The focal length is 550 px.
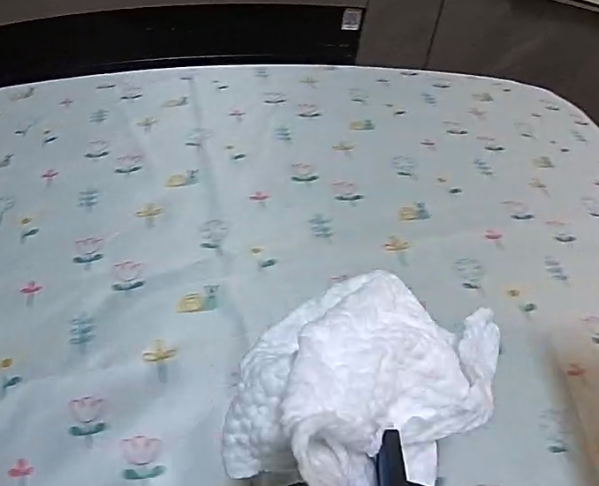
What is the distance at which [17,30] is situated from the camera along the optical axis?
651 mm

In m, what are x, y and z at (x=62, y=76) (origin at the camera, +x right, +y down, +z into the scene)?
(-0.347, -0.248, 0.714)

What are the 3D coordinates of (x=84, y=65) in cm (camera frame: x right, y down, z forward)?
(-31.5, -26.2, 72.1)

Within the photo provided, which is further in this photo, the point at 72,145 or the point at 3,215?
the point at 72,145

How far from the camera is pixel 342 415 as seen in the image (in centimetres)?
11.1

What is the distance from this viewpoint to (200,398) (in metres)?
0.21

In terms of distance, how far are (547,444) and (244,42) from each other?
27.43 inches

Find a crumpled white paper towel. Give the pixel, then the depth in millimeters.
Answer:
[365, 377], 116 millimeters

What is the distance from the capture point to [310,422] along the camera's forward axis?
10.7cm

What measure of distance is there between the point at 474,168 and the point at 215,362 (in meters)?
0.23

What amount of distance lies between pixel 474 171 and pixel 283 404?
0.924 ft

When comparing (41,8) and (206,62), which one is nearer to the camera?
(41,8)

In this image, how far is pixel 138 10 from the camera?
68.2cm

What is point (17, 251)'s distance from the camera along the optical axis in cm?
26.9

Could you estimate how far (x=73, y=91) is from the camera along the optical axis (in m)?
0.40

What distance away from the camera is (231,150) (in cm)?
34.4

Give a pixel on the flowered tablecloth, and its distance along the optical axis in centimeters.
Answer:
(1,306), 24.1 centimeters

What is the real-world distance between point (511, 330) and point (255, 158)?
18.5 centimetres

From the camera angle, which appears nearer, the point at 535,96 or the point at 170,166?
the point at 170,166
